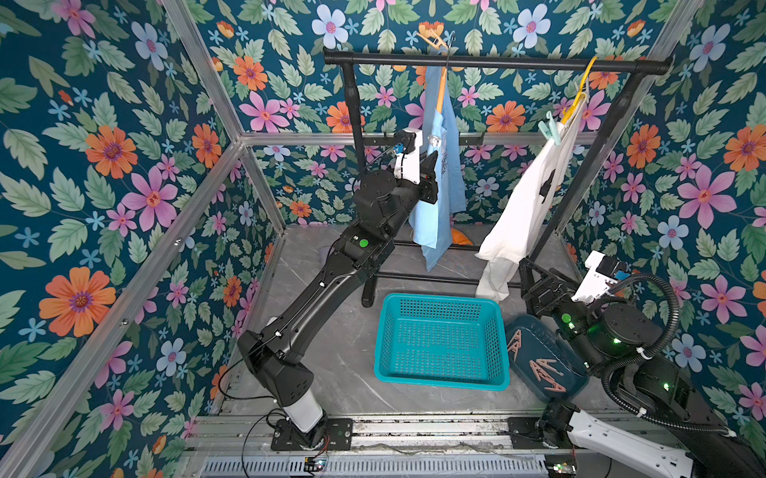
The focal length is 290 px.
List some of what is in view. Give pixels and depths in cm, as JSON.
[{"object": "teal basket under shirt", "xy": [459, 345], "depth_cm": 90.2}, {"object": "dark teal clothespin tray", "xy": [536, 350], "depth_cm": 89.0}]
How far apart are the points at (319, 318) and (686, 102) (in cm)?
97.5
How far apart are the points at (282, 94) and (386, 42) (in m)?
0.335
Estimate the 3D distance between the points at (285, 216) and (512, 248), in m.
0.929
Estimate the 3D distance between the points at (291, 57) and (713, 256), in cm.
113.0
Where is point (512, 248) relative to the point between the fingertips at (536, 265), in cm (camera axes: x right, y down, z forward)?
0.7, -3.5, 14.4
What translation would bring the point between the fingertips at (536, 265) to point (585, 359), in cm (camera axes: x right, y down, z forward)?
1.9, 14.1, -12.9
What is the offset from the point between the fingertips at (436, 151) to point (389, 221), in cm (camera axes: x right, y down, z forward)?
-9.0, 15.2, -8.5
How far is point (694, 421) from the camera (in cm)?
39.7
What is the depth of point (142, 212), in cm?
62.8
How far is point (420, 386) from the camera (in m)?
0.833
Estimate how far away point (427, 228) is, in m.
0.659
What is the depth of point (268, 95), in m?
0.854
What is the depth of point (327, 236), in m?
1.200
